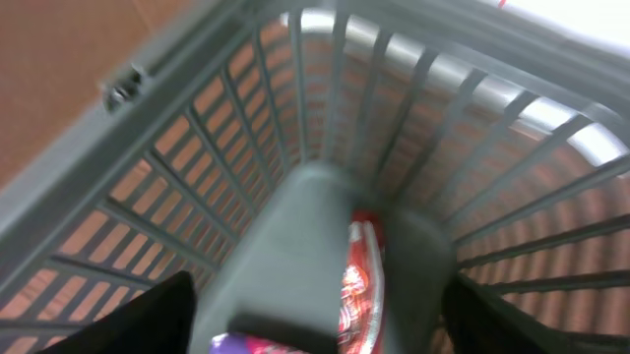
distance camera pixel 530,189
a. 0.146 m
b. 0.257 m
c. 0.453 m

b

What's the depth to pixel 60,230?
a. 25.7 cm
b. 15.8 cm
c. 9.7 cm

b

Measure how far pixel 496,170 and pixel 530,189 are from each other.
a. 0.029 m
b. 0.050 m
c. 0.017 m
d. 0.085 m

a

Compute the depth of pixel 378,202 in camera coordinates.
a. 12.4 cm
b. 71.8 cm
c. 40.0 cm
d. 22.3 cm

c

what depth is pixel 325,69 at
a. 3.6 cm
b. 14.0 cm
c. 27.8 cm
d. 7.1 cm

c

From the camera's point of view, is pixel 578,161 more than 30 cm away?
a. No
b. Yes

a

